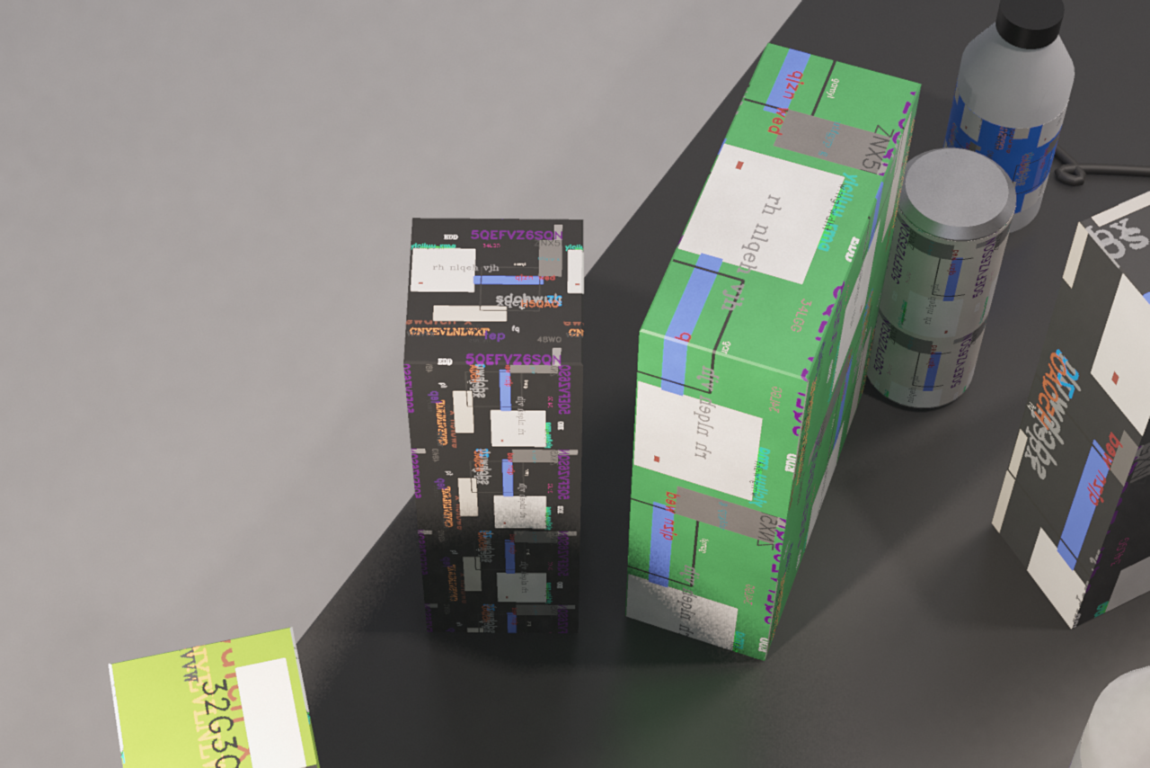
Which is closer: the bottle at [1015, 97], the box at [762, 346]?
the box
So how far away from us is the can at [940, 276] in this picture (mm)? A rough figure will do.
1011 millimetres
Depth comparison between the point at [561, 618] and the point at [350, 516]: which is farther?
the point at [350, 516]
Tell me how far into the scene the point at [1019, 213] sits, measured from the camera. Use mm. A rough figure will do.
1151 millimetres
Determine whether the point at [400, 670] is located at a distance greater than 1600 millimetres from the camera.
no
